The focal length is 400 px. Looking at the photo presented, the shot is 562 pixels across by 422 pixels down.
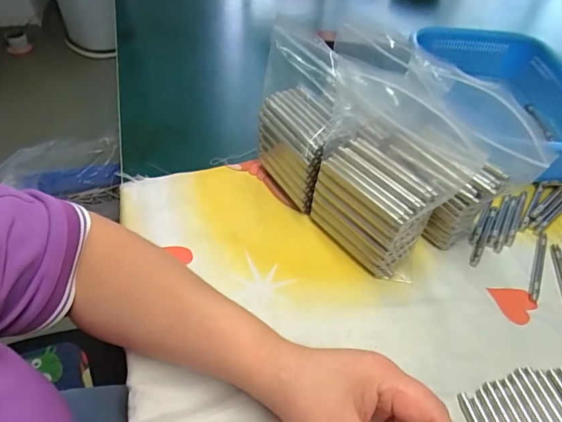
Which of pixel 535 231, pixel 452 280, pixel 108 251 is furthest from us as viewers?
pixel 535 231

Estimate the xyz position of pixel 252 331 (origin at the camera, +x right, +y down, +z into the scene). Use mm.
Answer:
(-19, 82, 276)

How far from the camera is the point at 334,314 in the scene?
0.354 m

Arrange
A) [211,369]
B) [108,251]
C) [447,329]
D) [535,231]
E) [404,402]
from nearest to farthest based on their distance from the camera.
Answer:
1. [404,402]
2. [211,369]
3. [108,251]
4. [447,329]
5. [535,231]

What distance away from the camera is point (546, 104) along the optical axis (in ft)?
2.148

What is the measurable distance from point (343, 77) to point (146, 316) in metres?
0.256

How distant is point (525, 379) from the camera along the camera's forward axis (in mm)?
320

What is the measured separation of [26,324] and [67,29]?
252.9 centimetres

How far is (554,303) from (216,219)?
335 mm

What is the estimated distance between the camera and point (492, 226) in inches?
16.97

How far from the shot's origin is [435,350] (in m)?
0.335

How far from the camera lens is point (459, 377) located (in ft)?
1.051

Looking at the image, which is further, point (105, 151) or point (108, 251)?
point (105, 151)

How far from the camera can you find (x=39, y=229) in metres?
0.276

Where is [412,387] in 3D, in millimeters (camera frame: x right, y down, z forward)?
(76, 102, 232)

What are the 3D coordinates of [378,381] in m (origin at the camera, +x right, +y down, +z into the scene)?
(0.057, 0.100, 0.235)

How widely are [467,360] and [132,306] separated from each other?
0.879 feet

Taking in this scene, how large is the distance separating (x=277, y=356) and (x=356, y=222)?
157mm

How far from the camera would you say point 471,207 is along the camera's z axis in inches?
14.27

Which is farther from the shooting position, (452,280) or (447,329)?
(452,280)

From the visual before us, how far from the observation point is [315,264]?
0.386 meters

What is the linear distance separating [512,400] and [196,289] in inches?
10.06

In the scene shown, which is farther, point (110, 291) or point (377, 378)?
point (110, 291)
